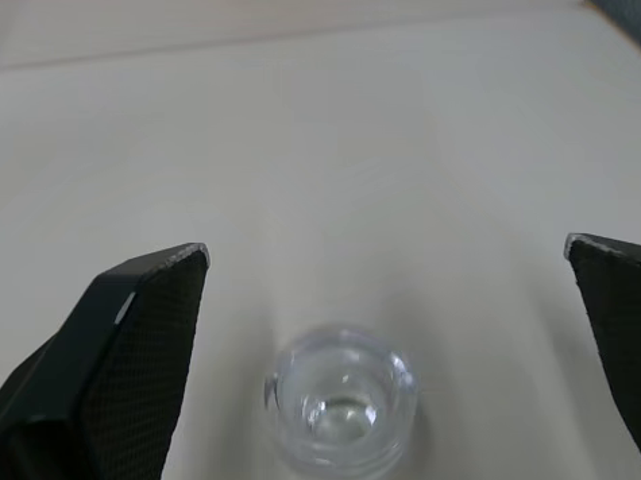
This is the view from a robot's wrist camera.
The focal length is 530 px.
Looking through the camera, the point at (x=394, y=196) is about 6.7 inches away.
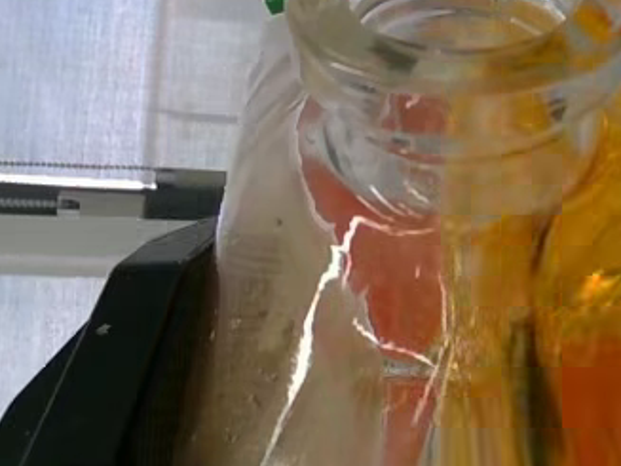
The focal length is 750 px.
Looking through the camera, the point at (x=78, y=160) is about 28.9 inches away.
